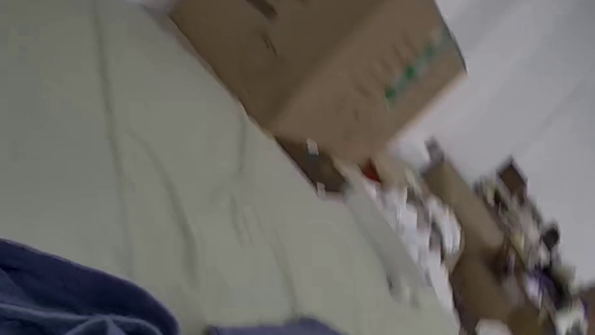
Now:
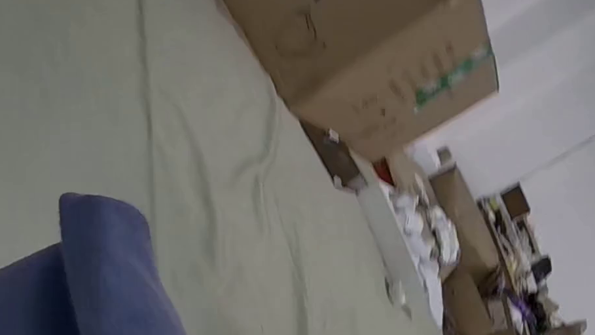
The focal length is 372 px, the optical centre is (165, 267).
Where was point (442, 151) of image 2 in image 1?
[430, 144]
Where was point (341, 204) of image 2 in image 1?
[327, 211]
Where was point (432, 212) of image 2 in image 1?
[428, 204]
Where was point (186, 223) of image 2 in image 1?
[164, 249]
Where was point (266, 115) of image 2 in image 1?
[237, 137]
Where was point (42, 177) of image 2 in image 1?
[20, 222]
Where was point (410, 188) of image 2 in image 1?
[399, 184]
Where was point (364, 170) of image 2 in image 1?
[350, 175]
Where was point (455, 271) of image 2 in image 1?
[463, 259]
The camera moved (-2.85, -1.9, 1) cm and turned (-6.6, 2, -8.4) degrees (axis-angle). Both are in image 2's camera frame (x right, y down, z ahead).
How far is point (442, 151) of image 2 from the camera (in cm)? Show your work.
Match in image 1: (430, 144)
Lens distortion: too large to triangulate
Depth by eye ≈ 182.4 cm
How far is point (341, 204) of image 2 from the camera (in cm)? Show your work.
Match in image 1: (327, 211)
Lens distortion: too large to triangulate
Depth by eye ≈ 65.6 cm
